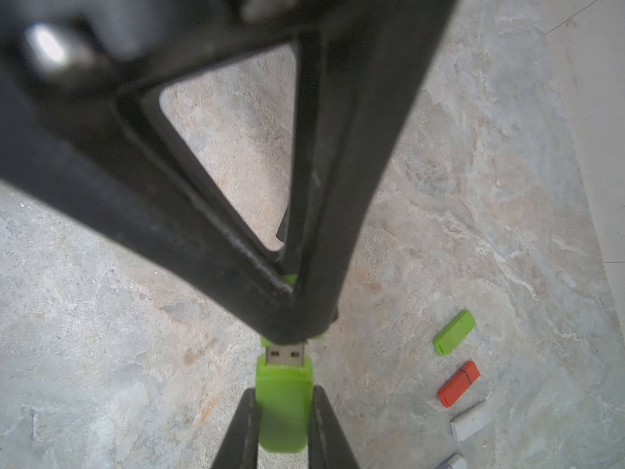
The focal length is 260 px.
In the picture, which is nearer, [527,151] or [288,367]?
[288,367]

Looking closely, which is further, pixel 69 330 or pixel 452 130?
pixel 452 130

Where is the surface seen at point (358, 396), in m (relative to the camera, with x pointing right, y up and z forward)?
(0.043, -0.147, 0.256)

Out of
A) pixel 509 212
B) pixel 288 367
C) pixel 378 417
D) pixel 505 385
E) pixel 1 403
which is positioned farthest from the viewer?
pixel 509 212

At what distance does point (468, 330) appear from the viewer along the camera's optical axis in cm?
30.8

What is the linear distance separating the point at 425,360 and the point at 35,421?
0.340 metres

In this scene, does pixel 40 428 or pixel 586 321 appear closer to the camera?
pixel 40 428

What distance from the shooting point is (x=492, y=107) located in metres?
0.368

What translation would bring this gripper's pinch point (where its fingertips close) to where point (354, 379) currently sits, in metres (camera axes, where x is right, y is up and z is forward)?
(0.050, -0.076, 0.164)

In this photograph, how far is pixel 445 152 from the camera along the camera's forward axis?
0.332 meters

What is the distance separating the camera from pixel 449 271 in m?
0.317

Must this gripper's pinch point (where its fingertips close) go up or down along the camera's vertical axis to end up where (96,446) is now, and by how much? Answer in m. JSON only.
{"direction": "down", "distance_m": 0.089}

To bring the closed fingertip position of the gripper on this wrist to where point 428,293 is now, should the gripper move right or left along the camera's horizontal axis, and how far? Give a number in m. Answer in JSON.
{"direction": "right", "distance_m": 0.135}

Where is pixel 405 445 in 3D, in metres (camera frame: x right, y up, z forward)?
(0.093, -0.201, 0.271)

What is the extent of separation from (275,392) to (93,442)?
0.197 metres

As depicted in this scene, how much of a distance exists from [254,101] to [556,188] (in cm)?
42.3

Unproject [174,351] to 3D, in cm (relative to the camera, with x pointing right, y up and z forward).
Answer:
(-11.1, -8.7, 19.5)

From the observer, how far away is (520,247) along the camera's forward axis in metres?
0.368

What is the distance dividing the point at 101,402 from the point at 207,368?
0.077 meters

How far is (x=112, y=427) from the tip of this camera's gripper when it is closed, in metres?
0.178

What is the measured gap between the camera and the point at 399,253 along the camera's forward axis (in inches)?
11.55

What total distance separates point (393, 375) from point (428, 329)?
6.2 centimetres

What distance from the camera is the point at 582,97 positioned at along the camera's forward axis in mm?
409

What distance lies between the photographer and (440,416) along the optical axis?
292 millimetres

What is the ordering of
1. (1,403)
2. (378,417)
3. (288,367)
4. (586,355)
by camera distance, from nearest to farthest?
(288,367)
(1,403)
(378,417)
(586,355)

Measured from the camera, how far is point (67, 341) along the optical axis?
0.168m

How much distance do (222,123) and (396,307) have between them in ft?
0.786
